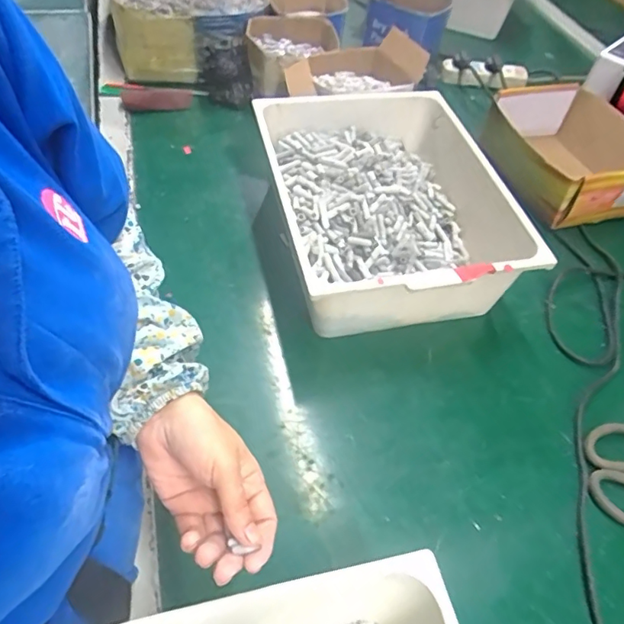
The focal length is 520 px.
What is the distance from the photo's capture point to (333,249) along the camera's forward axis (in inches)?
24.90

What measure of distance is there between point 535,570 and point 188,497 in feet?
1.094

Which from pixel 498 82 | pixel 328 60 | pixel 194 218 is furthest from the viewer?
pixel 498 82

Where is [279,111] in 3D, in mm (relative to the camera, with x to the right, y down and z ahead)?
(-47, -288, 746)

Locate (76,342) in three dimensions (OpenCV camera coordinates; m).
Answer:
(-0.117, 0.015, 0.257)

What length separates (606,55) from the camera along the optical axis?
35.43 inches

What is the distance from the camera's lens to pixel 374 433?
0.552 metres

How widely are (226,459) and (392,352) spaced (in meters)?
0.322

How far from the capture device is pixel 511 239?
2.070 ft

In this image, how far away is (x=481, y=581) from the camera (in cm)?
46.9

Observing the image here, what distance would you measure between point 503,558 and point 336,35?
0.830 metres

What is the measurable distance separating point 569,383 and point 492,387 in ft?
0.312

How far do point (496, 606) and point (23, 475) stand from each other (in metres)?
0.422

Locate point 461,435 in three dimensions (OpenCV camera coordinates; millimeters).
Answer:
(160, 132, 556)

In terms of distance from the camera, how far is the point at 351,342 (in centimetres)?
62.2

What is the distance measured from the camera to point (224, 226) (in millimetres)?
721

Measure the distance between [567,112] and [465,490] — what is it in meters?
0.740

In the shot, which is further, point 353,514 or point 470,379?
point 470,379

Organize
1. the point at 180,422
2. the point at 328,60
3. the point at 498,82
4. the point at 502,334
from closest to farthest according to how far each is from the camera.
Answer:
the point at 180,422
the point at 502,334
the point at 328,60
the point at 498,82

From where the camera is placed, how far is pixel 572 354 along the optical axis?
634 mm

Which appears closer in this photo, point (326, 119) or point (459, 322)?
point (459, 322)

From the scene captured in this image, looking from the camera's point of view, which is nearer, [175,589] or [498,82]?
[175,589]

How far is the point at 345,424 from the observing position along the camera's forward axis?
1.844 feet
